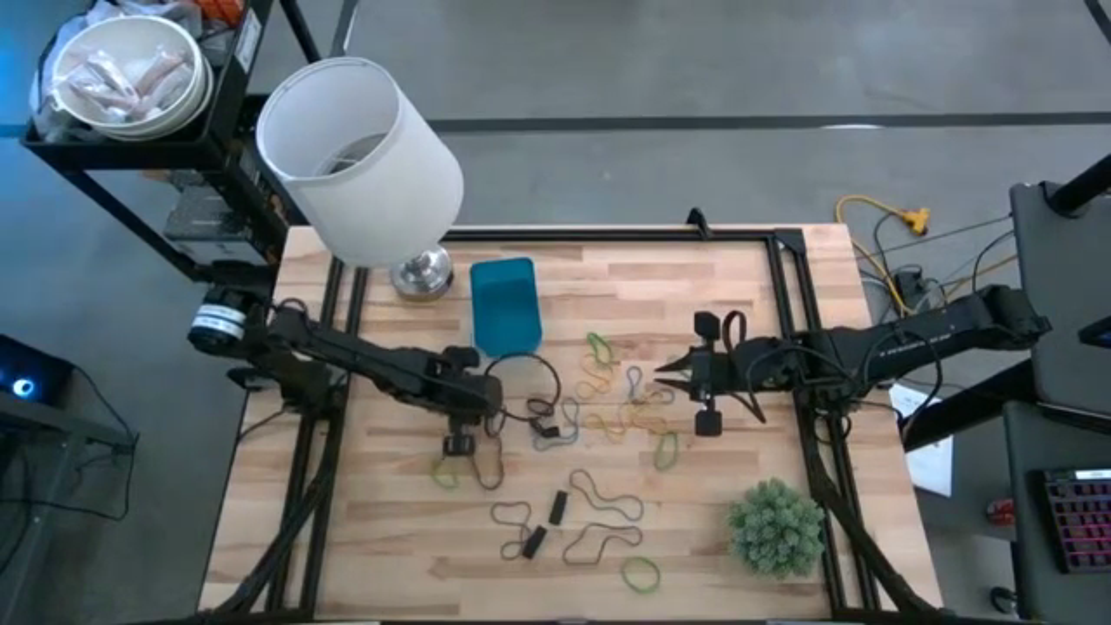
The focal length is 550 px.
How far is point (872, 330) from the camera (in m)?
0.739
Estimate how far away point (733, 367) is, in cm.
80.0
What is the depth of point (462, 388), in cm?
80.8
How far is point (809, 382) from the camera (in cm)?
72.9
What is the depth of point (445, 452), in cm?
91.5
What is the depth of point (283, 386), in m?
0.875
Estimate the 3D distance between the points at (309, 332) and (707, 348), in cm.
56.4
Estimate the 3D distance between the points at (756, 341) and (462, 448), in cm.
49.1
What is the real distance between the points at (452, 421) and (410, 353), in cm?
20.9
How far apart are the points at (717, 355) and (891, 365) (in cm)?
29.2
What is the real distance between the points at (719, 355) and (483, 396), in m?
0.344
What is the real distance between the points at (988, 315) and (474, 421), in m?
0.754
